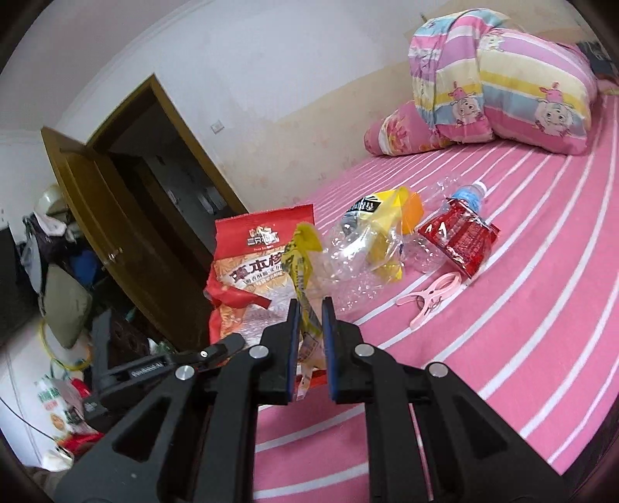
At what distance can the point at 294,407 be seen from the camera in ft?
0.822

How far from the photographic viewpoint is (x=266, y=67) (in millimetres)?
1388

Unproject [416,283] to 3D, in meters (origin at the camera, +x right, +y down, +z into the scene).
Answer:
(0.156, 0.052, 0.327)

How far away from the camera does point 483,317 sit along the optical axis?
20.6 centimetres

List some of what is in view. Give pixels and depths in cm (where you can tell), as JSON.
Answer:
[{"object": "packet", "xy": [460, 236], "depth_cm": 28.0}, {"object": "bed", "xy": [542, 310]}]

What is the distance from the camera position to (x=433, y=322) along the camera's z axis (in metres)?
0.250

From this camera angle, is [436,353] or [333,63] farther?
[333,63]

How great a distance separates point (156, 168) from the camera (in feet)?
8.196

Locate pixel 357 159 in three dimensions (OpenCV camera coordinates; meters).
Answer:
(0.363, -0.686, 1.739)

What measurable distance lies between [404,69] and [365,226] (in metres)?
2.266

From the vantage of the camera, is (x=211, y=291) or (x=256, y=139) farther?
(x=256, y=139)

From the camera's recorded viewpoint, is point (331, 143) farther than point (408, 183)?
Yes

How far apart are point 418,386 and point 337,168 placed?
1.803m

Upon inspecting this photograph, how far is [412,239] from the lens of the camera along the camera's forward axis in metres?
0.332

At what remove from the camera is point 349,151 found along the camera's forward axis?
5.600ft

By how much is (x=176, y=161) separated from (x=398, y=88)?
328.4 centimetres

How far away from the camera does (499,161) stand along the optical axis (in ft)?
1.426

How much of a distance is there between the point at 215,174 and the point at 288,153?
55.0 centimetres
